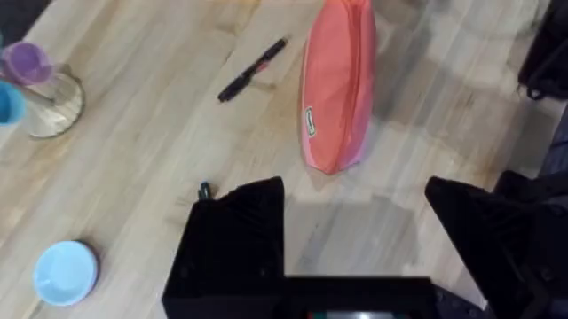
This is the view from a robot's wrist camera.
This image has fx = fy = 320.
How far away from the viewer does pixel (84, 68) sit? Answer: 49.6 cm
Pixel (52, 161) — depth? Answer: 46.5 cm
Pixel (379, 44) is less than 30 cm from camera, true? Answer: No
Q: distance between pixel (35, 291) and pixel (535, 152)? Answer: 68.1 cm
